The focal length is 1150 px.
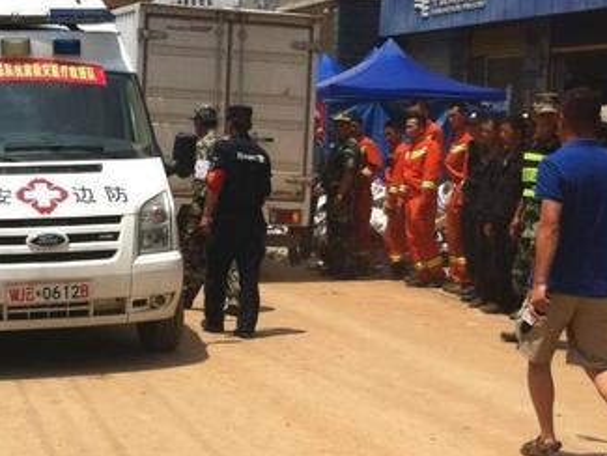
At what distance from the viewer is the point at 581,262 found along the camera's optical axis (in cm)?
578

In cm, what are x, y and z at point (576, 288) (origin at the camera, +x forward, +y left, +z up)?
(581, -134, -30)

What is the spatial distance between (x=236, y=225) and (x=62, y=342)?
5.48 feet

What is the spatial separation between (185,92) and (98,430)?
22.3ft

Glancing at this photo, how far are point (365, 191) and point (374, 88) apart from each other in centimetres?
389

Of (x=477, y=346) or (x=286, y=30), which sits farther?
(x=286, y=30)

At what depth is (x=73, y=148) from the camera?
8357 mm

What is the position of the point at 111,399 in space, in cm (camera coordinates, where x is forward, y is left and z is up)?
(728, 122, -108)

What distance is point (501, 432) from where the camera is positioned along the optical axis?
670 centimetres

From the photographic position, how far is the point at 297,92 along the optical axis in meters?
13.2

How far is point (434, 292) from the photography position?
41.3 feet

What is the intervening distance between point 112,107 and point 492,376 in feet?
11.4

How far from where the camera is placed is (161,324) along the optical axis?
335 inches

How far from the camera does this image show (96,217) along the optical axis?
7767 millimetres

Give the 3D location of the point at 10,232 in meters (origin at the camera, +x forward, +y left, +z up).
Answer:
(7.55, 1.95, -0.03)

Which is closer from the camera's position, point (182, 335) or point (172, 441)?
point (172, 441)

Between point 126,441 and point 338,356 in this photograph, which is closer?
point 126,441

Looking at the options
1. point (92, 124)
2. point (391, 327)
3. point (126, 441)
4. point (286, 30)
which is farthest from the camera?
point (286, 30)

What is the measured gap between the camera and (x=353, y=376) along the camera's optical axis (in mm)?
8094

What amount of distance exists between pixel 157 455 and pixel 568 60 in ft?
47.0

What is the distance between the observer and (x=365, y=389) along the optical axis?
7.70 m

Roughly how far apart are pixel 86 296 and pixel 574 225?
347cm

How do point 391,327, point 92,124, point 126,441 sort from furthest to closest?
1. point 391,327
2. point 92,124
3. point 126,441
